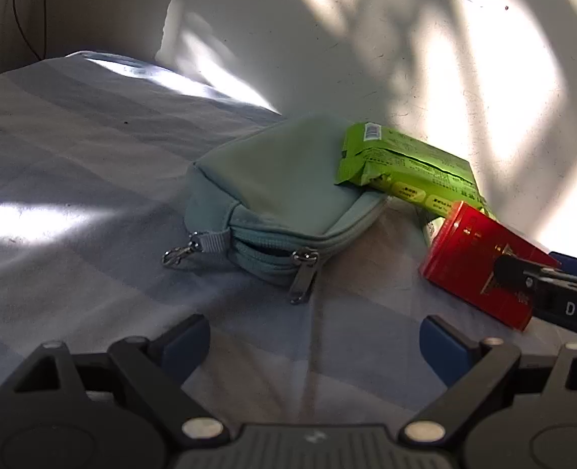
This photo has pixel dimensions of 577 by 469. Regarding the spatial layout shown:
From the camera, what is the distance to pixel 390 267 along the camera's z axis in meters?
0.244

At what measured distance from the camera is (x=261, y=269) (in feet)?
0.595

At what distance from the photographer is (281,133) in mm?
283

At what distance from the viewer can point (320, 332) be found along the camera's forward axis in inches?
7.13

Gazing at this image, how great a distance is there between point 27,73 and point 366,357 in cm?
41.1

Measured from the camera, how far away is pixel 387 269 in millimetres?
241

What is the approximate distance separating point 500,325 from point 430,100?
25.0 cm

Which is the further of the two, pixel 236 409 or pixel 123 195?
pixel 123 195

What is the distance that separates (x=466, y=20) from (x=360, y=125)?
0.556ft

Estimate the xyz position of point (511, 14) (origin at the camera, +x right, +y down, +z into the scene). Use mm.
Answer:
(224, -226, 287)

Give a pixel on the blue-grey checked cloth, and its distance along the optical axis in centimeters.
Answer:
(45, 170), 20.6 centimeters

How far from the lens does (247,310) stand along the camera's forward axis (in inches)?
6.97

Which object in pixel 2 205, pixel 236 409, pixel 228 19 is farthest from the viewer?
pixel 228 19

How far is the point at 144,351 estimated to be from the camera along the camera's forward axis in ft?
0.314

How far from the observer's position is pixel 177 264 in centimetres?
18.5

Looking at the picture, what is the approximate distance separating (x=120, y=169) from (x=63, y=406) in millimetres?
199

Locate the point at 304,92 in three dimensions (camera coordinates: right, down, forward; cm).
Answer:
(1.6, -15.8, 40.1)

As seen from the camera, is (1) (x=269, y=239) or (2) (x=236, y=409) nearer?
(2) (x=236, y=409)
